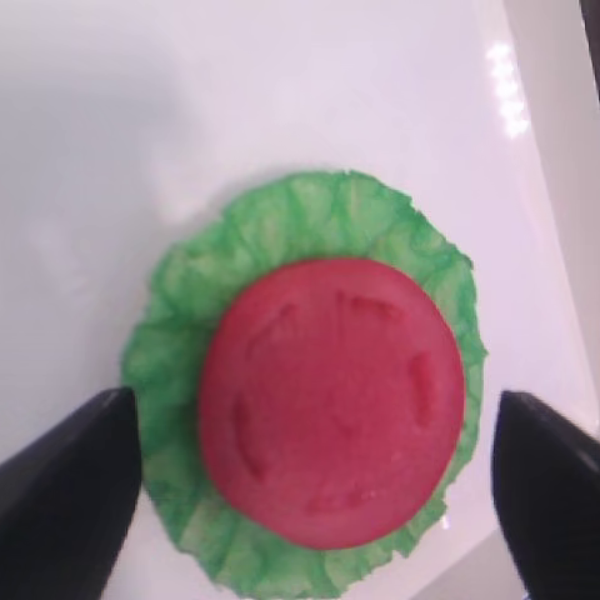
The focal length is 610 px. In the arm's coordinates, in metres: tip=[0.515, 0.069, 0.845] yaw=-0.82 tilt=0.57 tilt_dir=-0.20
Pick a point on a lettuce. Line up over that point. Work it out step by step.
Lettuce: pixel (180, 376)
Spot straight below the gripper: (254, 379)
Gap right in the picture ≈ -0.014 m
Gap up in the picture ≈ 0.000 m
Picture right, in the arm's axes = (cos(yaw), sin(yaw)) = (cos(-0.82), sin(-0.82)) = (0.682, -0.731)
Picture up, in the arm's axes = (-sin(yaw), cos(yaw)) = (0.731, 0.682)
Move = gap right * picture right + gap up * picture up = -0.014 * (0.682, -0.731) + 0.000 * (0.731, 0.682) = (-0.010, 0.010) m
Target = tip + move = (0.515, 0.069) + (-0.010, 0.010) = (0.505, 0.079) m
Length of the move = sqrt((-0.010)^2 + 0.010^2) = 0.014 m
Already lined up (within 0.02 m)? 0.014 < 0.02, so yes
